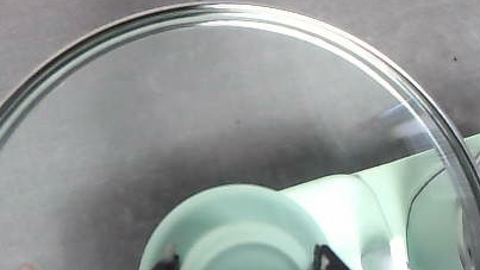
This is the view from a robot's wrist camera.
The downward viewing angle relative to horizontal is 71 degrees.
